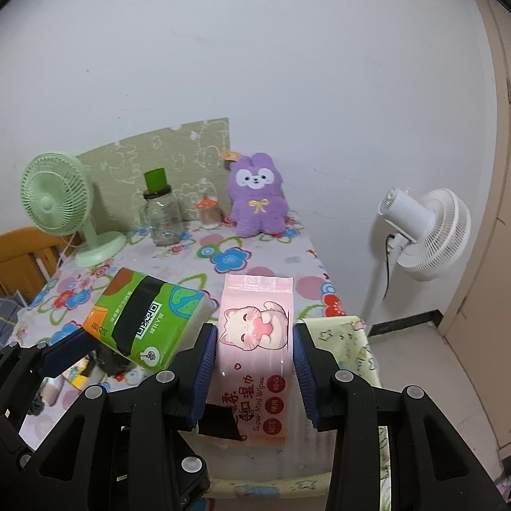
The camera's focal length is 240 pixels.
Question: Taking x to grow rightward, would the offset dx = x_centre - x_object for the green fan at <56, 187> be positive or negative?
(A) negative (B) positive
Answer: B

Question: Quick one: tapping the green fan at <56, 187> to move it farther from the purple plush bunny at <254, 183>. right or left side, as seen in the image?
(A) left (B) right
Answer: B

